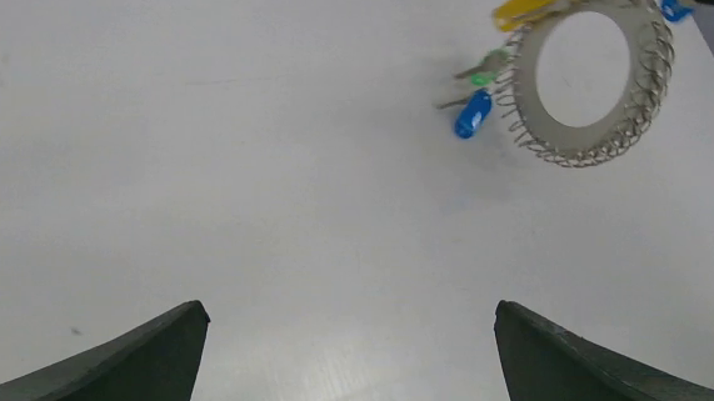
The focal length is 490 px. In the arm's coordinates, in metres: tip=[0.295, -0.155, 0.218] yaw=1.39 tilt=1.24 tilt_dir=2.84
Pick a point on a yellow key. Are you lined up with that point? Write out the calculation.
Yellow key: pixel (523, 4)
Spot straight below the gripper: (251, 373)
Error right in the image ≈ 0.180 m
Error up in the image ≈ 0.284 m
Image right, in the arm's axes = (cos(yaw), sin(yaw)) = (cos(1.39), sin(1.39)) = (0.180, 0.984)
Image up, in the arm's axes = (-sin(yaw), cos(yaw)) = (-0.984, 0.180)
Move = error right · image right + error up · image up = 0.180 · (0.180, 0.984) + 0.284 · (-0.984, 0.180) = (-0.247, 0.228) m
Goal = tip + move = (0.295, -0.155) + (-0.247, 0.228) = (0.048, 0.073) m
Length of the move = √((-0.247)² + 0.228²) = 0.336 m
Lined up (within 0.02 m)? 0.336 ≥ 0.02, so no
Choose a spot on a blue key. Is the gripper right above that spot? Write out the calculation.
Blue key: pixel (473, 113)
Spot straight below the gripper: (251, 373)
Error right in the image ≈ 0.180 m
Error up in the image ≈ 0.235 m
Image right, in the arm's axes = (cos(yaw), sin(yaw)) = (cos(1.39), sin(1.39)) = (0.180, 0.984)
Image up, in the arm's axes = (-sin(yaw), cos(yaw)) = (-0.984, 0.180)
Move = error right · image right + error up · image up = 0.180 · (0.180, 0.984) + 0.235 · (-0.984, 0.180) = (-0.199, 0.219) m
Goal = tip + move = (0.295, -0.155) + (-0.199, 0.219) = (0.096, 0.064) m
Length of the move = √((-0.199)² + 0.219²) = 0.296 m
Lined up (within 0.02 m)? 0.296 ≥ 0.02, so no
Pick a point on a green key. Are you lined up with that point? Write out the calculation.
Green key: pixel (487, 71)
Spot straight below the gripper: (251, 373)
Error right in the image ≈ 0.199 m
Error up in the image ≈ 0.285 m
Image right, in the arm's axes = (cos(yaw), sin(yaw)) = (cos(1.39), sin(1.39)) = (0.180, 0.984)
Image up, in the arm's axes = (-sin(yaw), cos(yaw)) = (-0.984, 0.180)
Move = error right · image right + error up · image up = 0.199 · (0.180, 0.984) + 0.285 · (-0.984, 0.180) = (-0.245, 0.247) m
Goal = tip + move = (0.295, -0.155) + (-0.245, 0.247) = (0.050, 0.092) m
Length of the move = √((-0.245)² + 0.247²) = 0.348 m
Lined up (within 0.02 m)? 0.348 ≥ 0.02, so no
